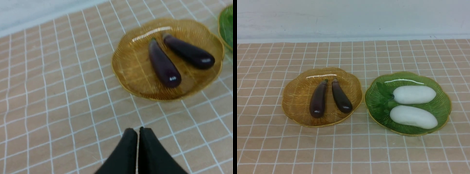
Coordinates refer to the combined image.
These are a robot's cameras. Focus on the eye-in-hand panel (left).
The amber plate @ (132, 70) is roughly 0.243 m across.
